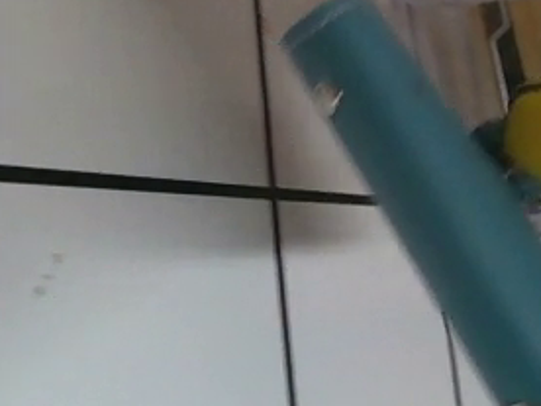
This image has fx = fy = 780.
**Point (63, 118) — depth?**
Around 184 mm.

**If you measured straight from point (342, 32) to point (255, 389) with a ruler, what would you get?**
Around 112 mm.

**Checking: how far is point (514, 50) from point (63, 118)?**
Around 201 mm.

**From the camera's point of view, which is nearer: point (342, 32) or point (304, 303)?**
Point (342, 32).

